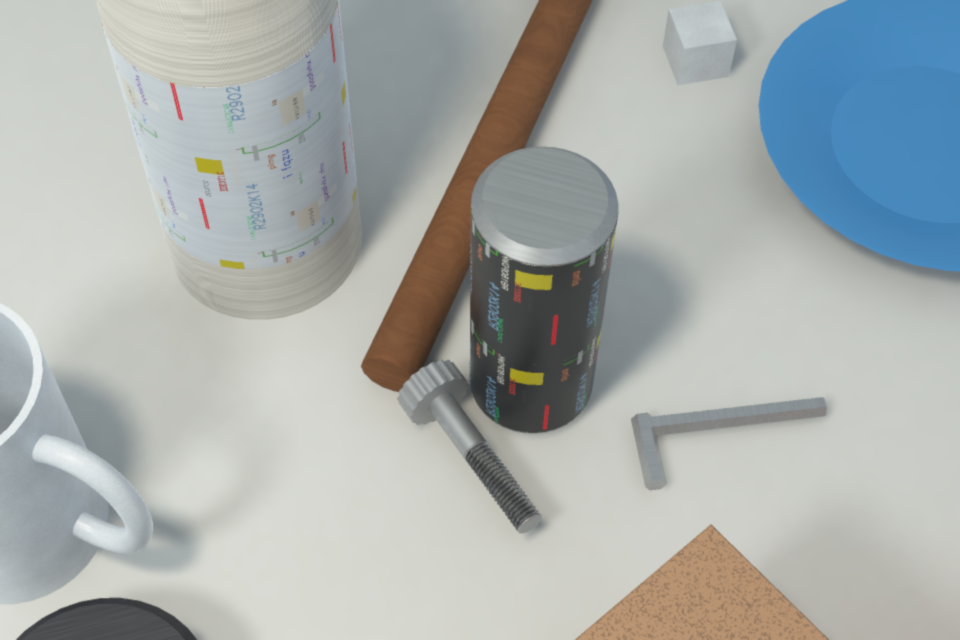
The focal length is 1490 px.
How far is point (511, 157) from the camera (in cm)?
54.3
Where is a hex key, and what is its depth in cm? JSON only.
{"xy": [709, 421], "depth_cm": 62.9}
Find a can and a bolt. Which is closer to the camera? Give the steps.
Can: pixel (538, 285), depth ~ 53.4 cm
Bolt: pixel (443, 407), depth ~ 61.8 cm
Comparison: 53.4 < 61.8
Closer to the camera: can
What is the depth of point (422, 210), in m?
0.696
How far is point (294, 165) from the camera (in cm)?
58.2
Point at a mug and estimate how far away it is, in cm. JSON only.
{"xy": [44, 495], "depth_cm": 54.2}
